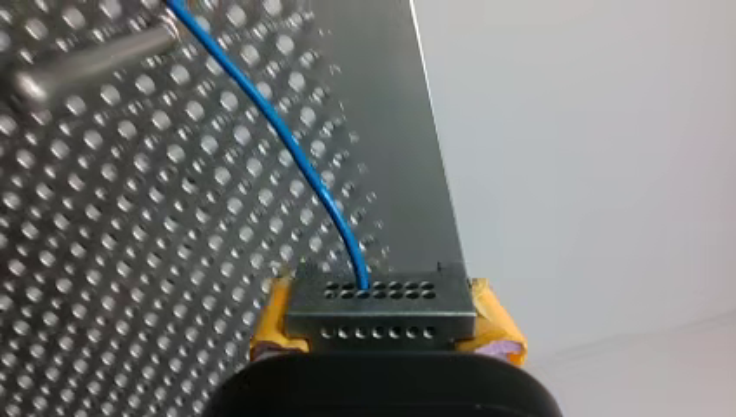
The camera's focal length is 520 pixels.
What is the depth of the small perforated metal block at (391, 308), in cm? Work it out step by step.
Physical span ≈ 4.0 cm
Edge pixels: (289, 307), (473, 309)
Apparent span = √((473 − 289)² + (309 − 307)²) = 184 px
Depth = focal length × physical span / apparent span = 520 × 4.0 / 184 = 11.3 cm
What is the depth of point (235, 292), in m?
0.350
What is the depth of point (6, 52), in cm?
27.3
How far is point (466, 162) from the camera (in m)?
0.331
